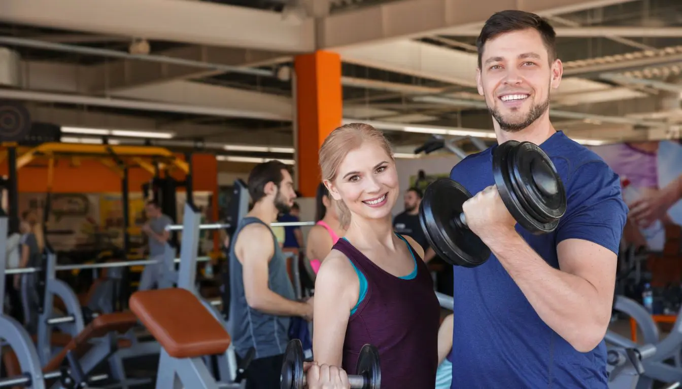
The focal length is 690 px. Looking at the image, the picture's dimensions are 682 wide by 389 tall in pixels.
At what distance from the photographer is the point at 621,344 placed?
3.66 m

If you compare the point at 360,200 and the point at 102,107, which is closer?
the point at 360,200

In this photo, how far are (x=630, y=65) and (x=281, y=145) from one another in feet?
17.3

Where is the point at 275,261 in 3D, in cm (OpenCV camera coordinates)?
(-28, 29, 298)

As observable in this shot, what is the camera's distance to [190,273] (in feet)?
12.4

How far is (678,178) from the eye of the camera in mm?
7637

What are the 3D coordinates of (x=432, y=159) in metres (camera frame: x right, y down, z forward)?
(1.22, -0.47, 9.16)

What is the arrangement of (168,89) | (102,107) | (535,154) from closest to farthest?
1. (535,154)
2. (168,89)
3. (102,107)

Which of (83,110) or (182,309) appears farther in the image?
(83,110)

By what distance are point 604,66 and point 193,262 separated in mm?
6008

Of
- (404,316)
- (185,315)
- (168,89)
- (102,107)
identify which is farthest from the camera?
(102,107)

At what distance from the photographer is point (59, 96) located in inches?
353

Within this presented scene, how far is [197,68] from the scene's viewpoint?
9352 millimetres

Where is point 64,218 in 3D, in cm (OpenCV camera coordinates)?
(-437, 38, 1088)

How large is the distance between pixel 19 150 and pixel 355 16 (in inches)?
179

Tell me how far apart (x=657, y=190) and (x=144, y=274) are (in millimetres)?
5658

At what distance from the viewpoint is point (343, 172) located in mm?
1535

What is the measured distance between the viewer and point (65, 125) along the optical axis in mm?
11414

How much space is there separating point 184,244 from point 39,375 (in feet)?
3.49

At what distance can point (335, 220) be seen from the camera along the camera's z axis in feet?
11.3

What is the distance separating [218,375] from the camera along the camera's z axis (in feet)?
13.3

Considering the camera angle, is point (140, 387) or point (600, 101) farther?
point (600, 101)

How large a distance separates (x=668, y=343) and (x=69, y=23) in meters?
5.67
